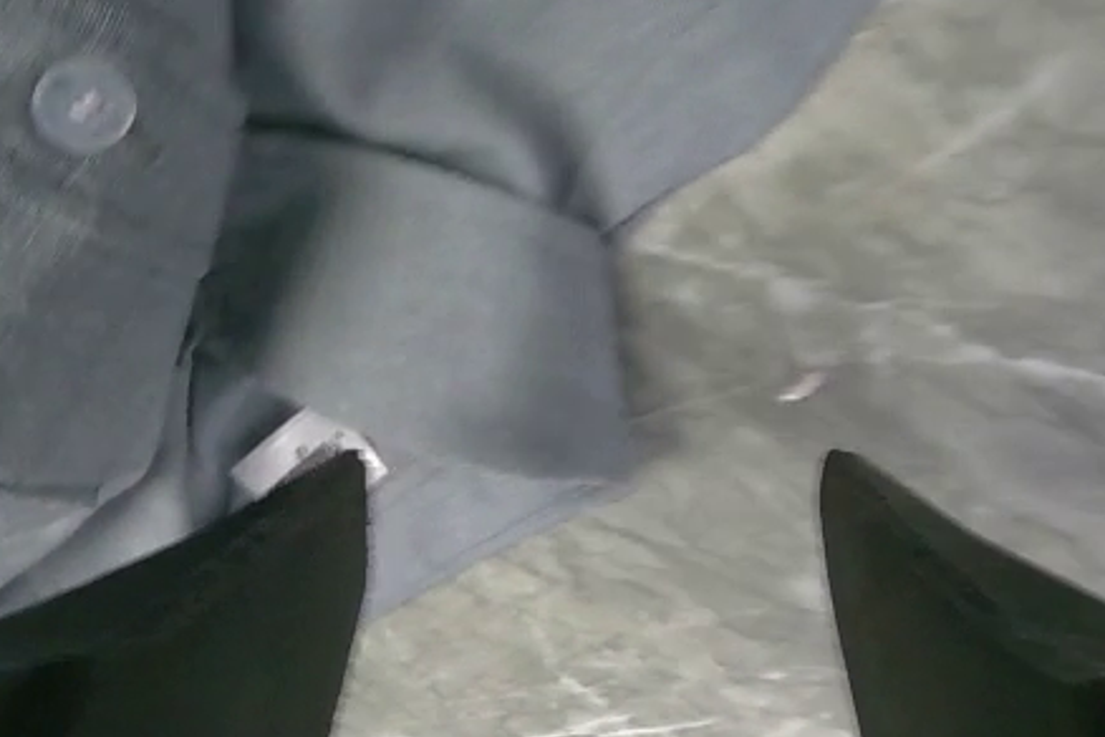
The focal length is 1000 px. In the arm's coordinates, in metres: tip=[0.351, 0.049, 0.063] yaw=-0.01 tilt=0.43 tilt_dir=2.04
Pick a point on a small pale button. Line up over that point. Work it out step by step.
Small pale button: at (66, 122)
Where the gripper would land: (657, 322)
Offset right in the picture ≈ -0.068 m
Offset up in the picture ≈ 0.052 m
Picture right, in the arm's axes = (cos(yaw), sin(yaw)) = (cos(-0.01), sin(-0.01)) = (1.000, -0.010)
Picture up, in the arm's axes = (-sin(yaw), cos(yaw)) = (0.010, 1.000)
Move = offset right × picture right + offset up × picture up = -0.068 × (1.000, -0.010) + 0.052 × (0.010, 1.000) = (-0.067, 0.053) m
Target = tip + move = (0.351, 0.049) + (-0.067, 0.053) = (0.284, 0.102) m
Distance to move = √((-0.067)² + 0.053²) = 0.085 m
Lined up already (within 0.02 m)? 0.085 ≥ 0.02, so no
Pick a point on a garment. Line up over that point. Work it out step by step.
Garment: at (281, 66)
Where the gripper would land: (657, 322)
Offset right in the picture ≈ -0.056 m
Offset up in the picture ≈ 0.052 m
Picture right, in the arm's axes = (cos(yaw), sin(yaw)) = (cos(-0.01), sin(-0.01)) = (1.000, -0.010)
Picture up, in the arm's axes = (-sin(yaw), cos(yaw)) = (0.010, 1.000)
Move = offset right × picture right + offset up × picture up = -0.056 × (1.000, -0.010) + 0.052 × (0.010, 1.000) = (-0.055, 0.053) m
Target = tip + move = (0.351, 0.049) + (-0.055, 0.053) = (0.296, 0.102) m
Distance to move = √((-0.055)² + 0.053²) = 0.076 m
Lined up already (within 0.02 m)? 0.076 ≥ 0.02, so no
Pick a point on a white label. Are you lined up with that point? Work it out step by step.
White label: at (309, 437)
Where the gripper would land: (657, 322)
Offset right in the picture ≈ -0.080 m
Offset up in the picture ≈ -0.037 m
Picture right, in the arm's axes = (cos(yaw), sin(yaw)) = (cos(-0.01), sin(-0.01)) = (1.000, -0.010)
Picture up, in the arm's axes = (-sin(yaw), cos(yaw)) = (0.010, 1.000)
Move = offset right × picture right + offset up × picture up = -0.080 × (1.000, -0.010) + (-0.037) × (0.010, 1.000) = (-0.080, -0.036) m
Target = tip + move = (0.351, 0.049) + (-0.080, -0.036) = (0.271, 0.013) m
Distance to move = √((-0.080)² + (-0.036)²) = 0.088 m
Lined up (within 0.02 m)? 0.088 ≥ 0.02, so no
